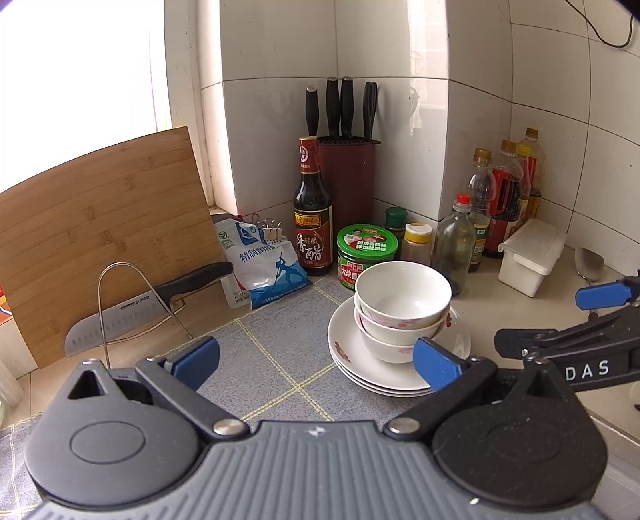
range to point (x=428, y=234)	47.6 cm.
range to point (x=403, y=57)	40.0 cm.
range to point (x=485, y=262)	56.6 cm.
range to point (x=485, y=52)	40.7 cm.
